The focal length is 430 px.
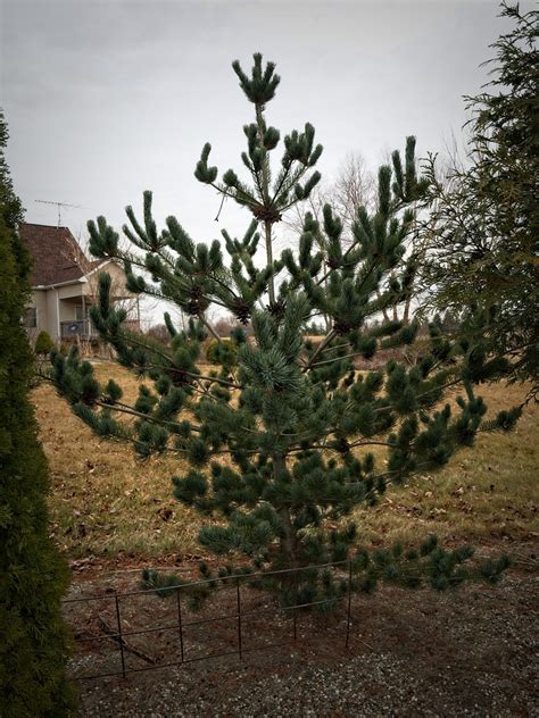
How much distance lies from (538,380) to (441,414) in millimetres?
938

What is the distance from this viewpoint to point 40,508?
238cm

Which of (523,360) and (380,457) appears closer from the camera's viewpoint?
(523,360)

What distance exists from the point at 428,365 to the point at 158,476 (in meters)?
5.69

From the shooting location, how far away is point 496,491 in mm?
7879

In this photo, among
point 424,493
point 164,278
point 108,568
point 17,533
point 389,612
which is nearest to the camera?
point 17,533

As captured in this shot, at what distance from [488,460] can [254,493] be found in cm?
746

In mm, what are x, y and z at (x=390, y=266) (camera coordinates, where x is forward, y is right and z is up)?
(3266, 914, 700)

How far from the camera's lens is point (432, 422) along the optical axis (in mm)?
3781

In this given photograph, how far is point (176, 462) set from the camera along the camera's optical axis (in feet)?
27.4

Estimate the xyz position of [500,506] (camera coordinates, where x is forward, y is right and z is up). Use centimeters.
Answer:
(735, 393, -250)

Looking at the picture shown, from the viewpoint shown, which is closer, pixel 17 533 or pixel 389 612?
pixel 17 533

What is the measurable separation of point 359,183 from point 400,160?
19.7 m

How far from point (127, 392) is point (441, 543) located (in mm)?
8815

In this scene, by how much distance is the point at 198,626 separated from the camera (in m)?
3.97

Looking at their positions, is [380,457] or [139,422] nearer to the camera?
[139,422]

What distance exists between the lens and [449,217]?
3693 millimetres

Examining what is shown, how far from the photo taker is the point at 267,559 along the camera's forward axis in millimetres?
3920

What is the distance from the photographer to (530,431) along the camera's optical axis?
10602 mm

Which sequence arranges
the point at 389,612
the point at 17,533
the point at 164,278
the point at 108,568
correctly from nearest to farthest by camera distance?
the point at 17,533 < the point at 164,278 < the point at 389,612 < the point at 108,568

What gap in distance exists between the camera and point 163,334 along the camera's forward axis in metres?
27.8

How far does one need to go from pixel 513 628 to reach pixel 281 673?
7.14 feet

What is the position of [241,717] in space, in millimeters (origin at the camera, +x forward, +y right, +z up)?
(2777, -179, -2304)
